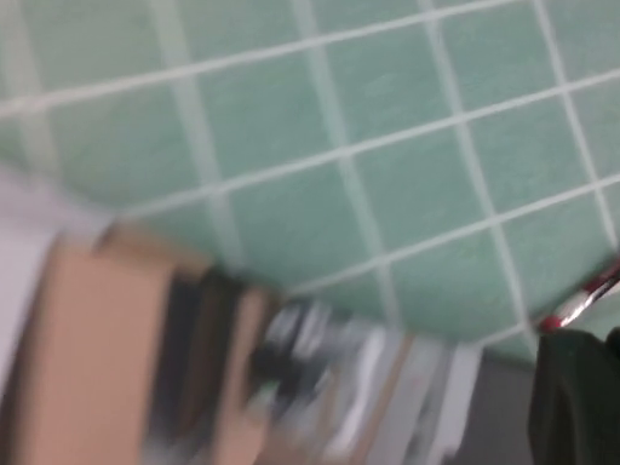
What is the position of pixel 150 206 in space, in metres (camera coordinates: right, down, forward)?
(-0.051, -0.008, 0.235)

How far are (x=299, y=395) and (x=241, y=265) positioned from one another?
47mm

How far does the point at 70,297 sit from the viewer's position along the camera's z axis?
20.5cm

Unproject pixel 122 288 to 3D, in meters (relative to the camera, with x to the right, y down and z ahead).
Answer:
(-0.053, 0.016, 0.209)

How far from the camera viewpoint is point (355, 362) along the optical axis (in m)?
0.227

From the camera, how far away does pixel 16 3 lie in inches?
9.23

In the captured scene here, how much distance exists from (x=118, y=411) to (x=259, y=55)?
126 millimetres

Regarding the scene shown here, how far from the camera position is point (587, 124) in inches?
11.28

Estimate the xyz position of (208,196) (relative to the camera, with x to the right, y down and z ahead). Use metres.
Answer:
(-0.033, -0.012, 0.240)

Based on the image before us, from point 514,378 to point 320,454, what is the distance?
7.1 cm

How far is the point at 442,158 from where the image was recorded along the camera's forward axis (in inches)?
10.44

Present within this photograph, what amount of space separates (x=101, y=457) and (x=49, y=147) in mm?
95

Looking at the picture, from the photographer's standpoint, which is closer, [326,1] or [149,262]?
[149,262]

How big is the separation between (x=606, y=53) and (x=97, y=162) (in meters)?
0.202

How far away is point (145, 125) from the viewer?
0.238 metres

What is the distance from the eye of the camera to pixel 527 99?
28.0cm

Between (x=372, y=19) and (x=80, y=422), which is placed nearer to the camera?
(x=80, y=422)

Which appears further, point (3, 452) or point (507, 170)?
point (507, 170)

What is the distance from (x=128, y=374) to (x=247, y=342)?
35 mm

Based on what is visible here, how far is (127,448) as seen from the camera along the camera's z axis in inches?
8.09

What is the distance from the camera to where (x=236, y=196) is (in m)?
0.242
